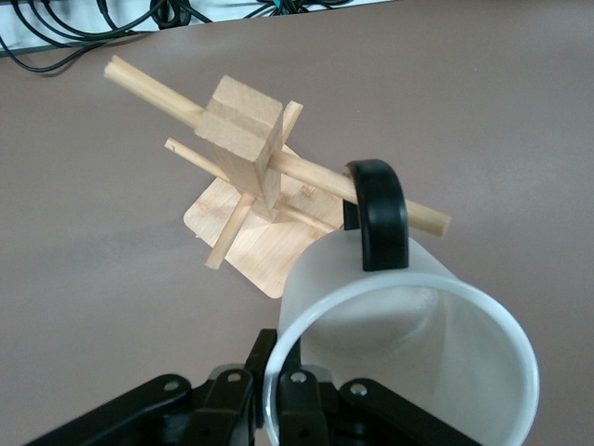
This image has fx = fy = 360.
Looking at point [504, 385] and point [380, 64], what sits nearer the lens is point [504, 385].
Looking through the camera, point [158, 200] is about 45.9 centimetres away.
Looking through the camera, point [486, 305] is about 11.6 centimetres away.
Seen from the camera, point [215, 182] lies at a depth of 45.6 centimetres.
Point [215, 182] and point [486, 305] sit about 38.8 centimetres from each other.
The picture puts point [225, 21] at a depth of 47.8 centimetres.
